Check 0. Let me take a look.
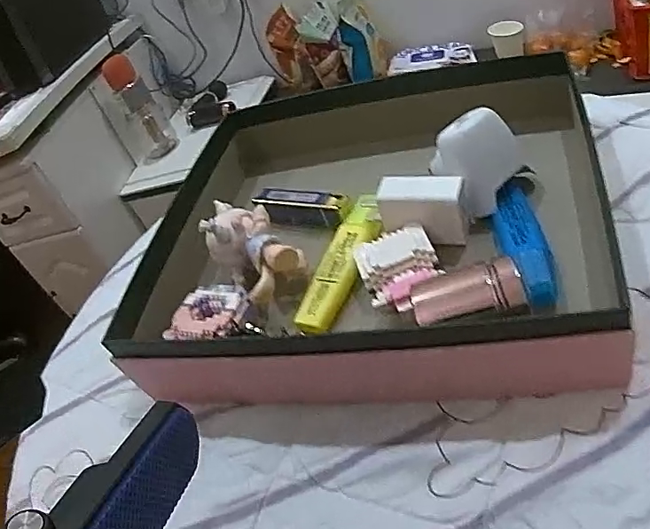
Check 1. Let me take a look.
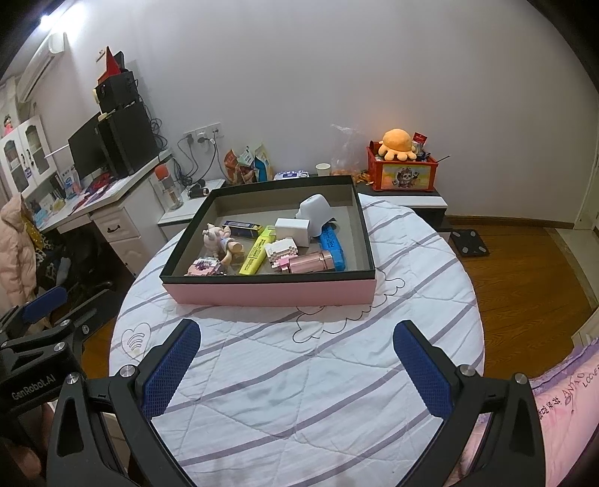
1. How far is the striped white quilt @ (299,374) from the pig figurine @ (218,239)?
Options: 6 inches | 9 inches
9 inches
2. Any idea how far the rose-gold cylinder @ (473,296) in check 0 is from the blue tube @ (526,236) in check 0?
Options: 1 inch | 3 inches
3 inches
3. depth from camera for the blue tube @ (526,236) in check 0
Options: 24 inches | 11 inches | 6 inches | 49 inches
11 inches
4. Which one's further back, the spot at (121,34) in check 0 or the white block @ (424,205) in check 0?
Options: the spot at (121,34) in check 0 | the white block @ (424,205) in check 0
the spot at (121,34) in check 0
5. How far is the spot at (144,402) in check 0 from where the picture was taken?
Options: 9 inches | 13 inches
13 inches
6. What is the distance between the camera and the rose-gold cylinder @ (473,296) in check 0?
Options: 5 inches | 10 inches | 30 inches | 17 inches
10 inches
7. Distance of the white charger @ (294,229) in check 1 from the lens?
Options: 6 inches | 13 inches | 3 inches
13 inches
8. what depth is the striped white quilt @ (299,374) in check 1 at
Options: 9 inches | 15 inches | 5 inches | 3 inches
9 inches
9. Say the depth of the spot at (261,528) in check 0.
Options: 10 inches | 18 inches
10 inches
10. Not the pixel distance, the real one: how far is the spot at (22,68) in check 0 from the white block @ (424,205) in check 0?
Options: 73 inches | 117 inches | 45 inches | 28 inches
45 inches
